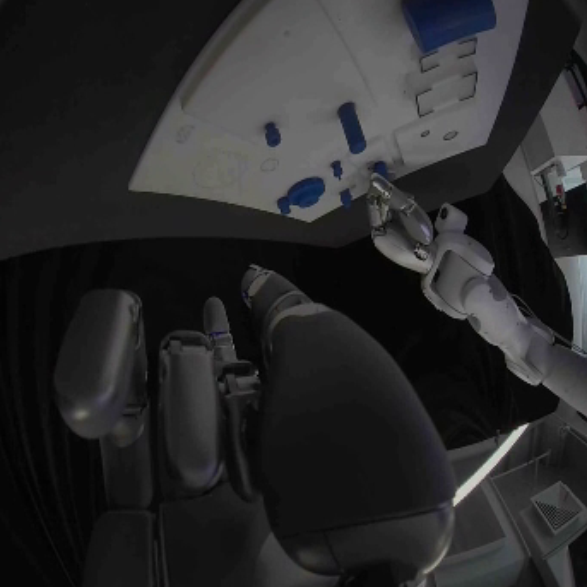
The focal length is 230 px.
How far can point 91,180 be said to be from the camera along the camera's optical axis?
0.538ft

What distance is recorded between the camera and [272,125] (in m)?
0.19

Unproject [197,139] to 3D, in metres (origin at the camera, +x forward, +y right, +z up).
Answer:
(0.186, -0.085, 0.117)

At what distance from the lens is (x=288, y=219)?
1.585ft

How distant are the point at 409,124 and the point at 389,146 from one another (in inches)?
1.72

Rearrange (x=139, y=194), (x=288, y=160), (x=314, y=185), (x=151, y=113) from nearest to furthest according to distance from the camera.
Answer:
(x=151, y=113), (x=139, y=194), (x=288, y=160), (x=314, y=185)

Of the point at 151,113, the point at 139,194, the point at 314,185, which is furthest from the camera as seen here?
the point at 314,185

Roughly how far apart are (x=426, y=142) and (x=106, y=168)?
39.2 cm

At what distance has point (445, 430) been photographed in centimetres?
98.8

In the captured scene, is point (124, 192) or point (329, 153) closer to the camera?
point (124, 192)

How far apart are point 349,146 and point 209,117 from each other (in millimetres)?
119

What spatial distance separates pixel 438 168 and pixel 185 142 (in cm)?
45.7

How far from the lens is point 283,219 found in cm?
47.3

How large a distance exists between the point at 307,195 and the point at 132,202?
24.5 cm

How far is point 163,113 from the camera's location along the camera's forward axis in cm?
15.0

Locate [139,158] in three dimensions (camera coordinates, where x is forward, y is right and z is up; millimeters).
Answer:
(179, -143, 110)

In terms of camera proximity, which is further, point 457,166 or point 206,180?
point 457,166

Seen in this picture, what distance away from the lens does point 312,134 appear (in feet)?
0.72

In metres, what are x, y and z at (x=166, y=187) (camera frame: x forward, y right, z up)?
(0.229, -0.140, 0.101)

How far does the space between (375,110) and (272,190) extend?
0.17 metres

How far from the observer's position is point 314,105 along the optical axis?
0.18 metres

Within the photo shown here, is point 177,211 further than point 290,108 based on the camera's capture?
Yes

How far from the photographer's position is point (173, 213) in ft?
0.95
